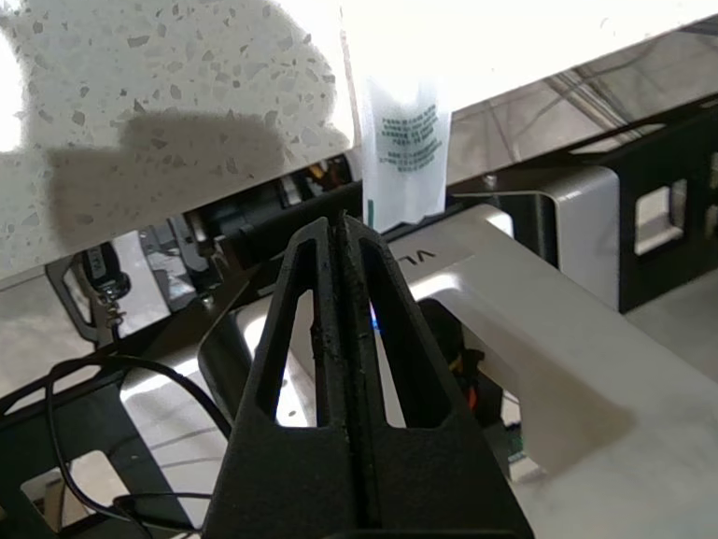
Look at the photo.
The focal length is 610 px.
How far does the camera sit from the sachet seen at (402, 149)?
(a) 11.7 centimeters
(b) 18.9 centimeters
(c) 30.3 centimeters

b

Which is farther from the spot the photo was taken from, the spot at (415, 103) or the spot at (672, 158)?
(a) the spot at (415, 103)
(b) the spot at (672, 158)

b

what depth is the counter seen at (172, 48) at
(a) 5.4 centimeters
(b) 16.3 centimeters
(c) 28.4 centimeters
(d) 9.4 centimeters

b

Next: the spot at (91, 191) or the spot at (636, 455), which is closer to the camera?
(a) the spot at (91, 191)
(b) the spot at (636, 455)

a

